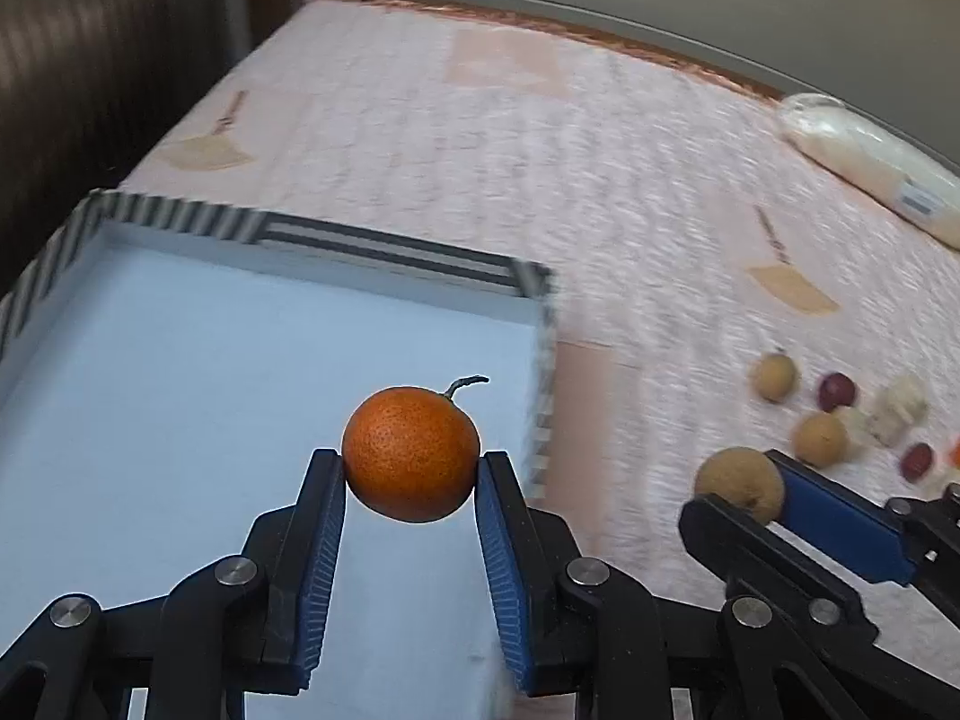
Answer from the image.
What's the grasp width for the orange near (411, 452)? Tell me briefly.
A grasp on the orange near (411, 452) requires a jaw opening of about 31 millimetres.
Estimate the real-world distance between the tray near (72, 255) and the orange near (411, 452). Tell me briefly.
The Euclidean distance from the tray near (72, 255) to the orange near (411, 452) measures 209 millimetres.
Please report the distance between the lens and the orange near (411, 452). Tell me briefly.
The camera is separated from the orange near (411, 452) by 112 millimetres.
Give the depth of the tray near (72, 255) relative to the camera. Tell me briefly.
In camera coordinates, the tray near (72, 255) has a depth of 229 millimetres.
